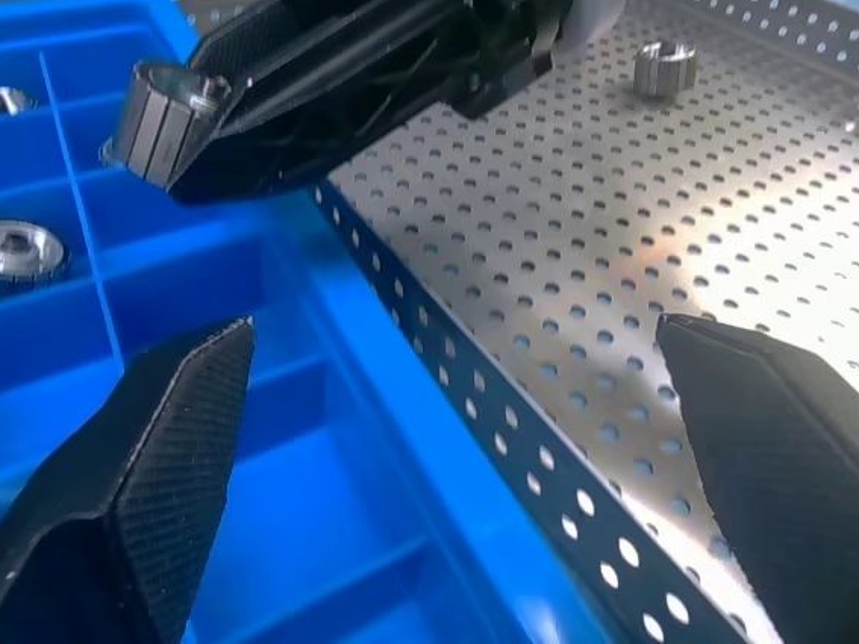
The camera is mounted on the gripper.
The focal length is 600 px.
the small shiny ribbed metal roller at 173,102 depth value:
0.123 meters
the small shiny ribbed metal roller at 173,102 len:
0.027 meters
